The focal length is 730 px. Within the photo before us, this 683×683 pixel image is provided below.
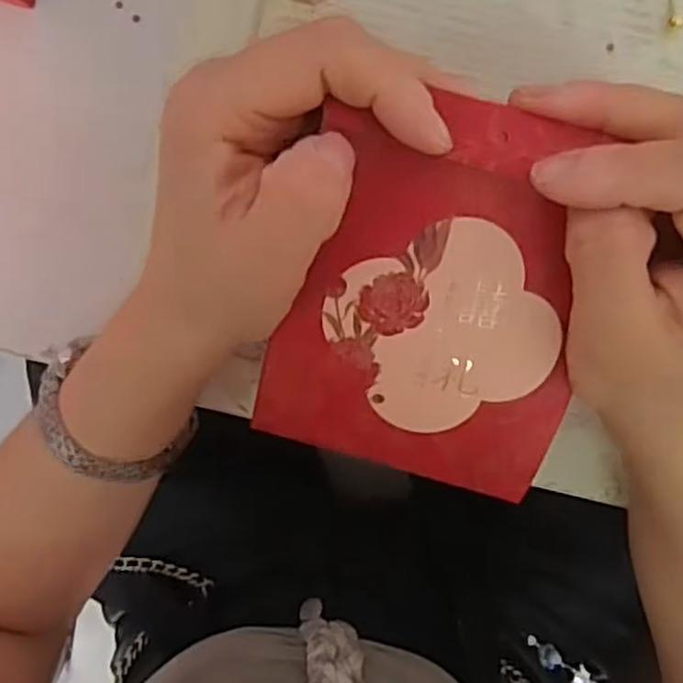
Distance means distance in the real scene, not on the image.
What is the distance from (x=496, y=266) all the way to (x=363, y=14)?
136 millimetres

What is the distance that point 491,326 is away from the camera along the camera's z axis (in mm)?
226

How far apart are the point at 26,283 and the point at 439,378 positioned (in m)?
0.193

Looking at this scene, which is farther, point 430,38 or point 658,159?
point 430,38

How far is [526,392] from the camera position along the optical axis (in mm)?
236

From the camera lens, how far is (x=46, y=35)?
0.987 feet

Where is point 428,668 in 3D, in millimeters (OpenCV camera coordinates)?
(46, 173, 385)

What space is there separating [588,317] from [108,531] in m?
0.212

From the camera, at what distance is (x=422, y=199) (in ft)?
0.687

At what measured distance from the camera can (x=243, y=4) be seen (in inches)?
11.56

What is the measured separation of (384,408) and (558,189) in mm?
91

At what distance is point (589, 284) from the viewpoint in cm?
19.7

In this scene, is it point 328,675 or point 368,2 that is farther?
point 328,675

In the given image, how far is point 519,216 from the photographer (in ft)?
0.692

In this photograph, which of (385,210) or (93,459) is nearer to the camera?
(385,210)

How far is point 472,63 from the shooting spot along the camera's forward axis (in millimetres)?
295

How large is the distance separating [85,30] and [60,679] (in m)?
0.597

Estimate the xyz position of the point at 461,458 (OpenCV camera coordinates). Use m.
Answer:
(0.042, 0.041, 0.254)

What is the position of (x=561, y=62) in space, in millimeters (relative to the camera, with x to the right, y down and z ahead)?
(89, -113, 294)

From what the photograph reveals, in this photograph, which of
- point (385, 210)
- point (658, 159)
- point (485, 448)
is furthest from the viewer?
point (485, 448)

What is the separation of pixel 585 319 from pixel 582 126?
5.3 cm

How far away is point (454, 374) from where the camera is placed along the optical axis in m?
0.234

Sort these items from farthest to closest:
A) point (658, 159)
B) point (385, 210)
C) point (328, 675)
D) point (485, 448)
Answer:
point (328, 675) → point (485, 448) → point (385, 210) → point (658, 159)
